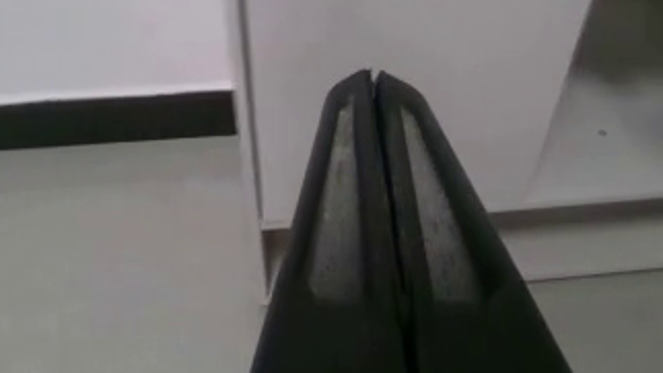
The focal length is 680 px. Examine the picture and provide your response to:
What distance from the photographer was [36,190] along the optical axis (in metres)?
0.648

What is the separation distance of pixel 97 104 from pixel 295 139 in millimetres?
301

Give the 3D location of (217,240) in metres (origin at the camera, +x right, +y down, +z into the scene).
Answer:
(-0.108, 0.049, 0.628)

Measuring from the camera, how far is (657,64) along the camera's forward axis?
0.629 meters

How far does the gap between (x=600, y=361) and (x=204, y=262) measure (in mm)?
353

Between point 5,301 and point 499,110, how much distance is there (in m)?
0.443

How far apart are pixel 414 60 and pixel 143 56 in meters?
0.324

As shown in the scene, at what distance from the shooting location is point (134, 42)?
2.013ft

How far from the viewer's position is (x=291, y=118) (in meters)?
0.422

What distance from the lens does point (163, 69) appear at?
0.638m

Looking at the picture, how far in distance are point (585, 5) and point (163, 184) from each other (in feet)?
1.404

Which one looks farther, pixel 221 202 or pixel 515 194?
pixel 221 202

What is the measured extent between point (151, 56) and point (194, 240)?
0.178 metres

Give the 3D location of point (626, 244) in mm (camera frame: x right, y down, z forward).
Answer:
(281, 54, 654)

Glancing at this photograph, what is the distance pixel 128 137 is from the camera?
26.85 inches

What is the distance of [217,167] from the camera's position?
0.675 metres

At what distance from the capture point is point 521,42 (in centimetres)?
40.6

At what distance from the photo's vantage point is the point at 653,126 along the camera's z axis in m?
0.586

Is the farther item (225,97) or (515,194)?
(225,97)

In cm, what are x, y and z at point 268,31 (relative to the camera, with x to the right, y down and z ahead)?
(-3.7, -8.7, 37.2)
